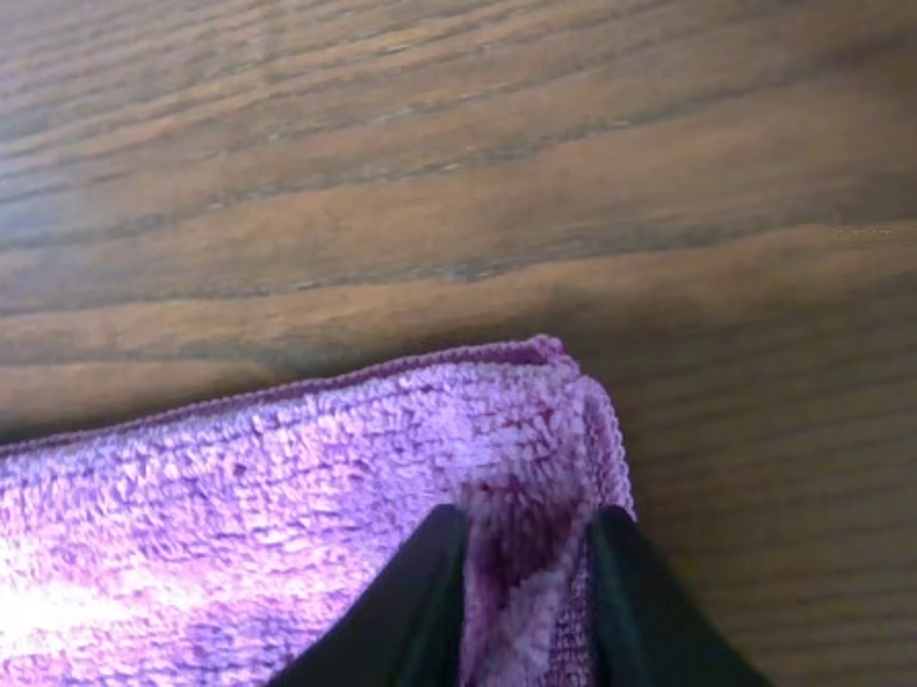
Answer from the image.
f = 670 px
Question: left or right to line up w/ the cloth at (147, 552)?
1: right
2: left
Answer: 2

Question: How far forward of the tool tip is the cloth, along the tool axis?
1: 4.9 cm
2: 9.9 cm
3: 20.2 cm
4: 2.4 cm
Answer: 4

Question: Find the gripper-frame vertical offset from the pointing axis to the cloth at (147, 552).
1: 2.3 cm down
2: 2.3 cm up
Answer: 1

